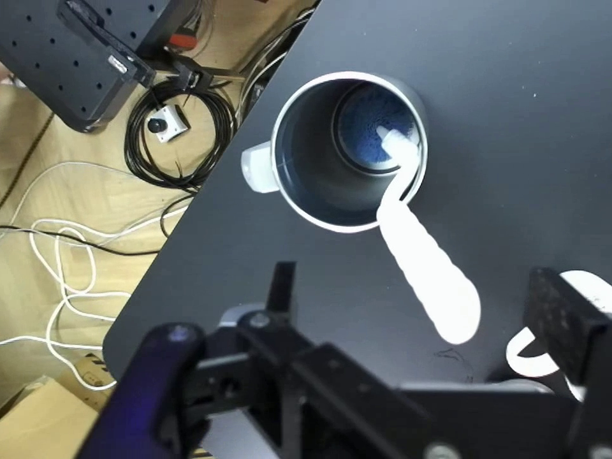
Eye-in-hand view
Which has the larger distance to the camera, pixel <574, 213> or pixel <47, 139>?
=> Pixel <47, 139>.
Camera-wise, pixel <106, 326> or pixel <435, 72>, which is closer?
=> Pixel <435, 72>.
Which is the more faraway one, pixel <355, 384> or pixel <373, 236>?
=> Pixel <373, 236>.
